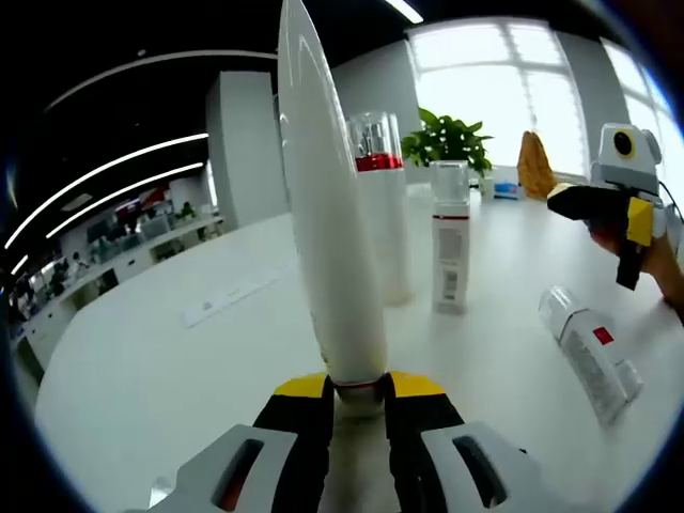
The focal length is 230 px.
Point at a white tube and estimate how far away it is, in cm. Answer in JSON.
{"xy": [331, 235], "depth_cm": 6.6}
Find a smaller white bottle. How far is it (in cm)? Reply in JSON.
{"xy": [450, 189], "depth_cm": 14.3}
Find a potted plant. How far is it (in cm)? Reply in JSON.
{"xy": [445, 138], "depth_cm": 69.1}
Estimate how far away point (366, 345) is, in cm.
8.4
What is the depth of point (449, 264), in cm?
16.1
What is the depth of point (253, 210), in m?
2.321
